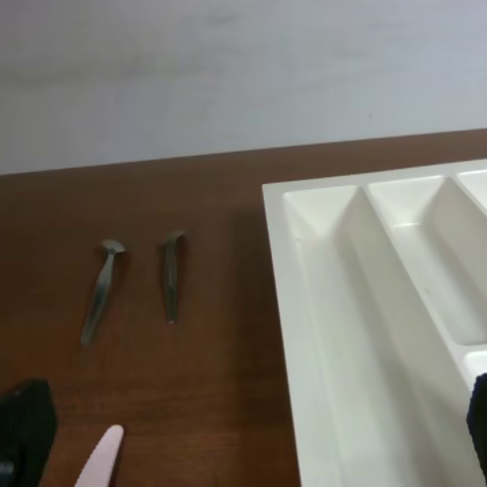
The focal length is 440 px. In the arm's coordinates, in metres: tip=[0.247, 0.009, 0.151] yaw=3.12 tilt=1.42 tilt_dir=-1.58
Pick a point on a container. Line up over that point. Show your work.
Container: at (352, 311)
Going straight down, the gripper lands: below the picture
Gap right in the picture ≈ 0.055 m
Gap up in the picture ≈ 0.198 m
Picture right, in the arm's axes = (cos(yaw), sin(yaw)) = (cos(3.12), sin(3.12)) = (-1.000, 0.022)
Picture up, in the arm's axes = (-sin(yaw), cos(yaw)) = (-0.022, -1.000)
Move = gap right × picture right + gap up × picture up = 0.055 × (-1.000, 0.022) + 0.198 × (-0.022, -1.000) = (-0.059, -0.197) m
New position = tip + move = (0.247, 0.009) + (-0.059, -0.197) = (0.188, -0.188) m
Length of the move = √((-0.059)² + (-0.197)²) = 0.206 m
Already lined up (within 0.02 m)? 0.206 ≥ 0.02, so no
